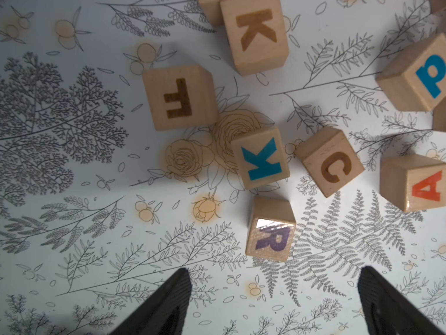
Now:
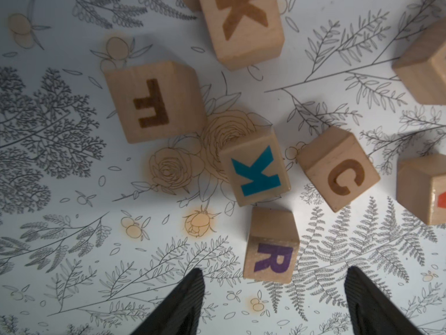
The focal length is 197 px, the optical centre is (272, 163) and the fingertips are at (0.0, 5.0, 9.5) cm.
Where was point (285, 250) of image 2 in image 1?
[283, 230]
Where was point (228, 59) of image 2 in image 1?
[243, 66]
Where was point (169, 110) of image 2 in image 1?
[193, 105]
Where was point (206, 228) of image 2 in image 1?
[212, 213]
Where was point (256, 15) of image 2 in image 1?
[268, 33]
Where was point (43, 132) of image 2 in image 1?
[73, 121]
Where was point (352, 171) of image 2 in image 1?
[341, 162]
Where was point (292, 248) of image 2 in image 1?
[289, 228]
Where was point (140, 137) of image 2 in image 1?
[167, 126]
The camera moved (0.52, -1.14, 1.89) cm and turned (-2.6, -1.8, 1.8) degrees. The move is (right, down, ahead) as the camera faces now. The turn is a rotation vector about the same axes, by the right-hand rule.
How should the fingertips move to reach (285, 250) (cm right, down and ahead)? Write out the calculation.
In image 1: (283, 230)
Lens distortion: small
Without the rotation = (283, 230) rotated by (2.6, 1.8, -1.8) degrees = (291, 220)
Disparity in y = 220 - 250 = -30 px
Pixels from centre = 220 - 163 = 57 px
Depth = (focal length × move down - pixels from centre × move ahead) / disparity = (197 × (-1.14) - 57 × 1.89) / (-30) = (-224.58 - 107.73) / (-30) = -332.31 / (-30) = 11.1 cm
Right of the camera ≈ 0.7 cm
Down from the camera ≈ 4.6 cm
Offset = (right, down, depth) - fingertips = (0.7, 4.6, 11.1) - (0.0, 5.0, 9.5) = (0.7, -0.4, 1.6) cm
Between the fingers? no
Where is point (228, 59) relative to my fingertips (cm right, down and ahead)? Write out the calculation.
In image 1: (243, 66)
Lens distortion: small
Without the rotation = (243, 66) rotated by (2.6, 1.8, -1.8) degrees = (245, 56)
Disparity in x = 245 - 228 = 17 px
Pixels from centre = 245 - 272 = -27 px
Depth = (focal length × move right - pixels from centre × move ahead) / disparity = (197 × 0.52 - (-27) × 1.89) / 17 = (102.44 - (-51.03)) / 17 = 153.47 / 17 = 9.0 cm
Right of the camera ≈ -2.0 cm
Down from the camera ≈ -4.5 cm
Offset = (right, down, depth) - fingertips = (-2.0, -4.5, 9.0) - (0.0, 5.0, 9.5) = (-2.0, -9.5, -0.5) cm
Between the fingers? no
